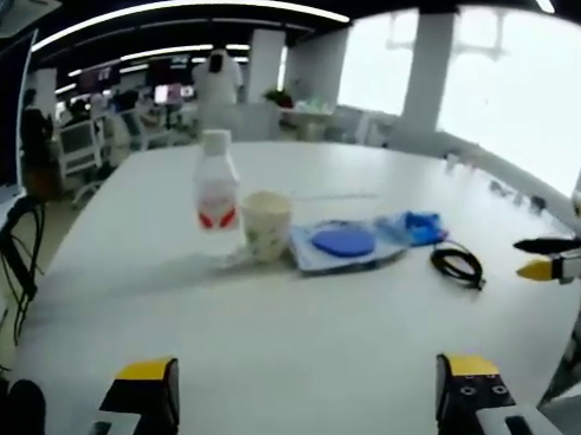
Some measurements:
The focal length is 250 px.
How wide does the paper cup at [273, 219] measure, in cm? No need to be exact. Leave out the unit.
6
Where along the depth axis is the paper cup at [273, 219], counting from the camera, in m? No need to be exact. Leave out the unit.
0.31
